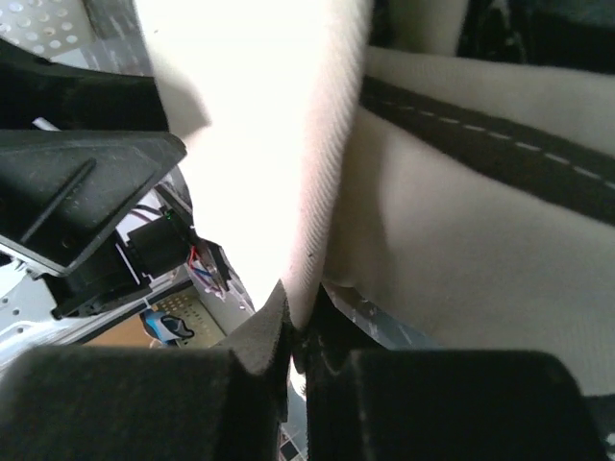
Looking from the camera, how much further away is the surface at 180,328 than the surface at 578,258? I need it in centimetres.
63.9
For the surface at 335,147 and the surface at 569,23, whose distance to the camera is larger?
surface at 335,147
Estimate the real-world distance between the surface at 578,258 and the surface at 408,181. I need it in centimetres.
3.6
Is the surface at 408,181 in excess of 20 centimetres from the lens? Reply YES or NO.
NO
The surface at 466,231 is how far from the camera? I need it in centimetres.
8.0
From this vantage point, how far off is the surface at 545,211? I need it in centimetres.
6.4
how far between the surface at 466,231 and the surface at 545,211
I need it in centimetres.
1.7
Roughly how far is the surface at 569,23 from the surface at 180,328 in the actual scene? I need it in centimetres.
73.4
